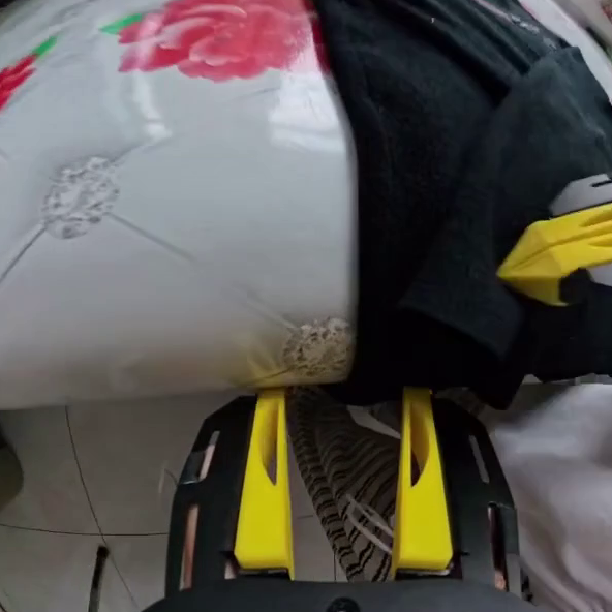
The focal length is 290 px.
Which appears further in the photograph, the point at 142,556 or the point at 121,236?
the point at 142,556

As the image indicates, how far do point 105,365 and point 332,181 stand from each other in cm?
10.2

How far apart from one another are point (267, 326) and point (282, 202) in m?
0.042

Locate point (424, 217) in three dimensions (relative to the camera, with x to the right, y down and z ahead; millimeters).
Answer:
(41, -34, 100)

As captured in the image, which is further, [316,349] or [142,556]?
[142,556]

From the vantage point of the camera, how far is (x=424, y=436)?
8.2 centimetres

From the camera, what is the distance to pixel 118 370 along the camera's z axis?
0.093 metres

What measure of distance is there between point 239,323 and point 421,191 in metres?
0.079

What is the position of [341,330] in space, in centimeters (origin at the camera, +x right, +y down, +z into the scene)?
(1.3, 0.8, 10.4)

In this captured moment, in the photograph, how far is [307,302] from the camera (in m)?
0.100

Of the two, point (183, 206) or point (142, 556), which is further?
point (142, 556)

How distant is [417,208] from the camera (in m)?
0.101

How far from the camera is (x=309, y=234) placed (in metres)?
0.099

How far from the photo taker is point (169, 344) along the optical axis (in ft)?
0.306

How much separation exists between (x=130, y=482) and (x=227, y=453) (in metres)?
0.844

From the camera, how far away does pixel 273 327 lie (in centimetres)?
9.9

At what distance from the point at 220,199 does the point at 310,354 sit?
0.202ft

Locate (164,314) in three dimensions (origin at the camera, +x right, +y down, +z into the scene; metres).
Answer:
(-0.046, 0.001, 0.090)

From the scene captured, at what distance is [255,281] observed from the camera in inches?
3.76

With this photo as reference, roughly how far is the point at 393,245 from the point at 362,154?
38mm

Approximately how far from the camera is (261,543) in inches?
2.07
